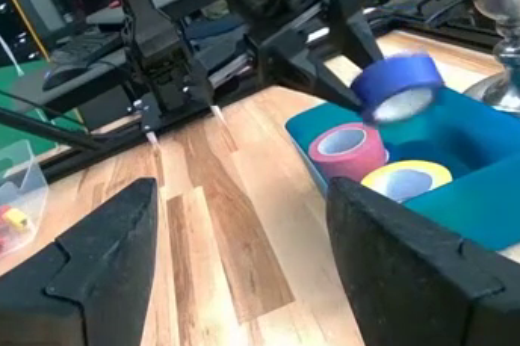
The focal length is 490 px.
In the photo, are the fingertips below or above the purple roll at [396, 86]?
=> In the photo, the fingertips are below the purple roll at [396, 86].
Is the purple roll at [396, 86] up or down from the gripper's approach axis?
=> In the end effector's frame, pointing straight at the purple roll at [396, 86] requires the gripper to move down.
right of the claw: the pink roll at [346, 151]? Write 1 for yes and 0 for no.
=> 1
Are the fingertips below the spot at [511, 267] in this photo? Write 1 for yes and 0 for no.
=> 0.
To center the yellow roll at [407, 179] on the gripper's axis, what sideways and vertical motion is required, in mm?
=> The gripper should go 127 mm to the right and 102 mm down.
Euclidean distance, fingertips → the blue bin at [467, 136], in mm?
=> About 333 mm.
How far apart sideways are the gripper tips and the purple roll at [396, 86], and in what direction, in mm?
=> About 120 mm to the right.
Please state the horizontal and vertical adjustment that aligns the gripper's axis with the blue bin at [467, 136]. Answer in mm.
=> To line the gripper up with the blue bin at [467, 136] in its own frame, it should move 193 mm to the right and 93 mm down.
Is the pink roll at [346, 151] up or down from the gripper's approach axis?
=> In the end effector's frame, the vertical direction toward the pink roll at [346, 151] is down.
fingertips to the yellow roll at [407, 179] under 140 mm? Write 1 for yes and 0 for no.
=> 0
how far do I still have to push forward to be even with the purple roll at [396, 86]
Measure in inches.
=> Around 8.8 in to go.
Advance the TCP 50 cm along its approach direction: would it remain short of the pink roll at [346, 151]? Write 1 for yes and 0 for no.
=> 0
